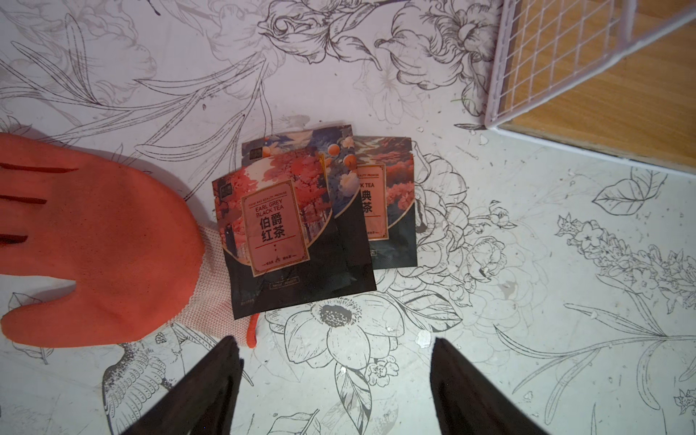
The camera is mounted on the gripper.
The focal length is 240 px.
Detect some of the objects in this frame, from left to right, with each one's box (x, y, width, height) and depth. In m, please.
- orange rubber glove: [0, 134, 204, 214], 0.163 m
- black tea packet: [213, 148, 146, 170], 0.152 m
- black tea packet: [353, 136, 65, 133], 0.174 m

